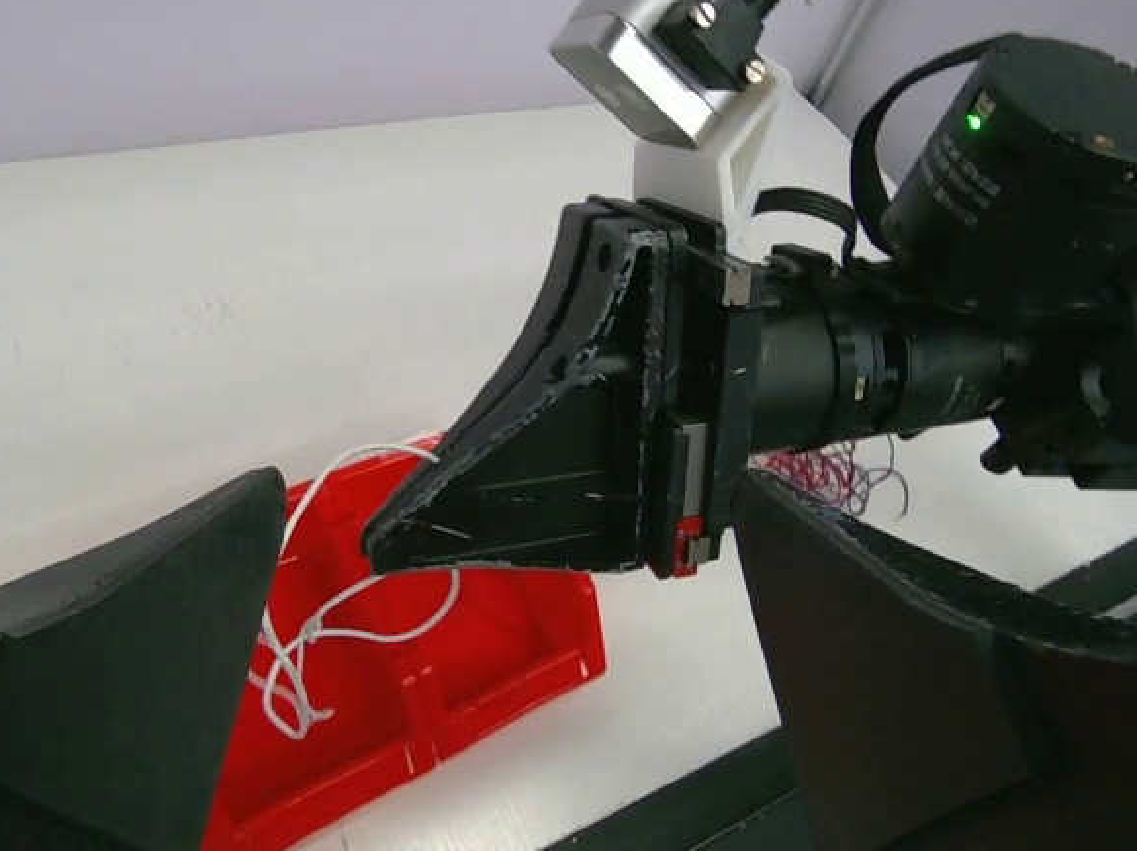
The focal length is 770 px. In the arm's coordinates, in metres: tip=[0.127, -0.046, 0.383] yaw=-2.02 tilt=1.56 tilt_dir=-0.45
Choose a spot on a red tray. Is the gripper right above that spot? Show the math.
Red tray: at (517, 640)
Going straight down, the gripper lands at: (413, 824)
Offset right in the picture ≈ 0.062 m
Offset up in the picture ≈ 0.112 m
Picture right, in the arm's axes = (cos(yaw), sin(yaw)) = (cos(-2.02), sin(-2.02)) = (-0.434, -0.901)
Picture up, in the arm's axes = (-sin(yaw), cos(yaw)) = (0.901, -0.434)
Move = offset right × picture right + offset up × picture up = 0.062 × (-0.434, -0.901) + 0.112 × (0.901, -0.434) = (0.074, -0.104) m
Target = tip + move = (0.127, -0.046) + (0.074, -0.104) = (0.201, -0.150) m
Length of the move = √(0.074² + (-0.104)²) = 0.128 m
Lined up (within 0.02 m)? 0.128 ≥ 0.02, so no
